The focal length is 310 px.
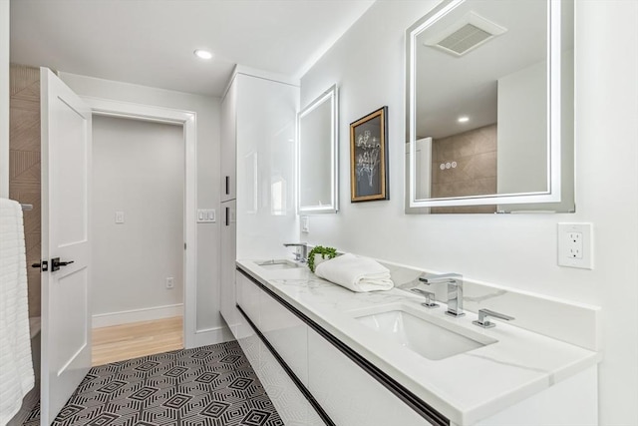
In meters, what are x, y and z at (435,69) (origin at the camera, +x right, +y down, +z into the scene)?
(0.47, -0.58, 1.26)

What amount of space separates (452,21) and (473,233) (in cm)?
80

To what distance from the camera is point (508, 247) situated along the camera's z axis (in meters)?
0.99

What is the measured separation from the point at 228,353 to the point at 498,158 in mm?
2483

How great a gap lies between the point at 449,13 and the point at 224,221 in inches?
84.6

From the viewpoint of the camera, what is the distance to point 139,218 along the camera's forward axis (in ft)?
11.1

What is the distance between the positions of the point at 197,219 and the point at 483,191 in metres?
2.37

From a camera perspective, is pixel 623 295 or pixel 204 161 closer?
pixel 623 295

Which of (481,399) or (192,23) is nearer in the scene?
(481,399)

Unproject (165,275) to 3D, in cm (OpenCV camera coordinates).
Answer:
(-170, 70, 348)

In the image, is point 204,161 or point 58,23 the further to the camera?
point 204,161

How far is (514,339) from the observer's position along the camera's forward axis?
849mm

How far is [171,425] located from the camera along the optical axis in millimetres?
1725

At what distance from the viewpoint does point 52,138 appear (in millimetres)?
1753

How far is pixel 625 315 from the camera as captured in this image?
0.75m

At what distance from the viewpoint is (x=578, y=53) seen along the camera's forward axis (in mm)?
839

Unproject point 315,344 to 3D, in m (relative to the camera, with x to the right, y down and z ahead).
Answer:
(-0.01, 0.43, 1.03)

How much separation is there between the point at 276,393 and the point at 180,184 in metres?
2.80

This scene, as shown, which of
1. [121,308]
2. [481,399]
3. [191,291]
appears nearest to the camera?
[481,399]

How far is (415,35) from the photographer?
1.33 m

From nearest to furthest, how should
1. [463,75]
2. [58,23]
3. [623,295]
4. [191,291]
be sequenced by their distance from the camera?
[623,295] → [463,75] → [58,23] → [191,291]

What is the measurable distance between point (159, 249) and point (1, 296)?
2.35 metres

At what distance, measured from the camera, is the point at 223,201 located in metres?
2.71
